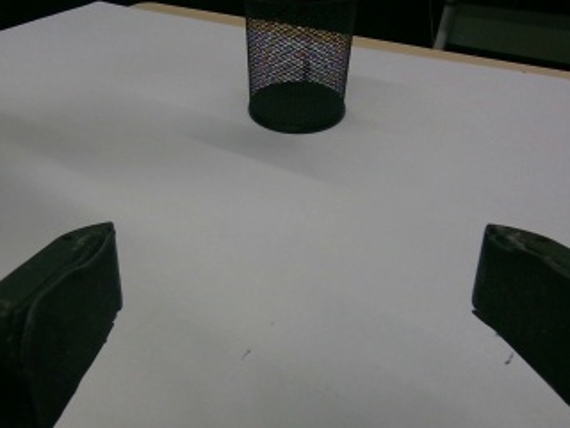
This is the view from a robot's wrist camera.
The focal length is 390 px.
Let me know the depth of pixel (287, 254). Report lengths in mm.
about 215 mm
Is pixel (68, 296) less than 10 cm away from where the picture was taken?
yes
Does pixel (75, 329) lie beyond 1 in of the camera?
yes
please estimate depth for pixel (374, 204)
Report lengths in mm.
about 247 mm
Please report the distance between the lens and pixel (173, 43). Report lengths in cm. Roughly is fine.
about 46 cm
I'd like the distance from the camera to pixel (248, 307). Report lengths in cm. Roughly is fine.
about 19 cm
